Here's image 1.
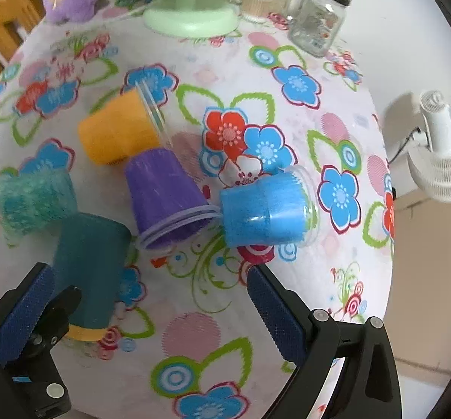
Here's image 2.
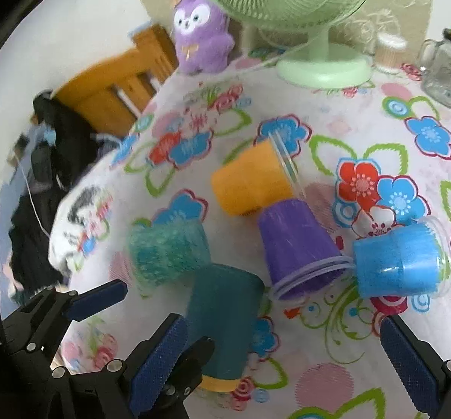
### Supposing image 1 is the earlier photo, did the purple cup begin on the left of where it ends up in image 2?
Yes

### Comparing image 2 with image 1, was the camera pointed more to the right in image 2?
No

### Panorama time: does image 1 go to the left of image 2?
No

